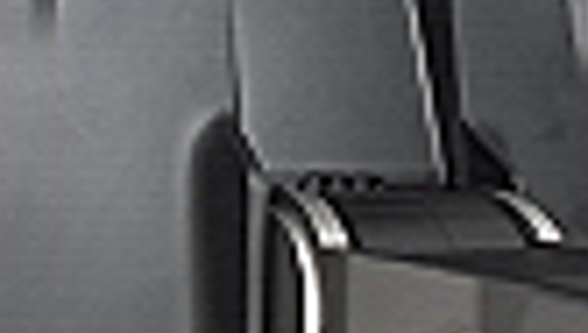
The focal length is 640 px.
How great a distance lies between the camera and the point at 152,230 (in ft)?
1.339

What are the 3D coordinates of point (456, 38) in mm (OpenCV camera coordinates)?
(130, -105, 547)

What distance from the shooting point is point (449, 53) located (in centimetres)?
55.0

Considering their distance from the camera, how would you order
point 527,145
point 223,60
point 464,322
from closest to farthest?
1. point 464,322
2. point 223,60
3. point 527,145

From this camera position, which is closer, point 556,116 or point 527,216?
point 527,216

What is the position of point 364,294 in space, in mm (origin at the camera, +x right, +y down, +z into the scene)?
(35, 66, 352)

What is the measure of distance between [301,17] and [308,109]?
7.8 cm

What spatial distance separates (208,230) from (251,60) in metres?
0.148

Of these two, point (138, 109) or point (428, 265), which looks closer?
point (428, 265)

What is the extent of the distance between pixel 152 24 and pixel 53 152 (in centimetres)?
11.0

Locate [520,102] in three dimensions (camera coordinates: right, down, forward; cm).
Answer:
(18.2, -5.3, 56.1)

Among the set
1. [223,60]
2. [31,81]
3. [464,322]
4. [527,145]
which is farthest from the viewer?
[527,145]

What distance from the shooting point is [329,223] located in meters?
0.377

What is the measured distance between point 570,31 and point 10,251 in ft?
1.614

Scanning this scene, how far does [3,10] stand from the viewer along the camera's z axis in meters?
0.386

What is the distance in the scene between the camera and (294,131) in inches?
19.60

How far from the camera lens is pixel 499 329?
11.89 inches

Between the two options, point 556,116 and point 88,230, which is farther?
point 556,116

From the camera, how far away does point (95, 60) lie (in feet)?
1.340

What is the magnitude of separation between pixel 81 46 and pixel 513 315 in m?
0.293

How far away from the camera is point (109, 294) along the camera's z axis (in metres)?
0.394

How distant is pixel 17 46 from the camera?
1.277 feet

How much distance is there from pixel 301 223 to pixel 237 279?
0.062 metres
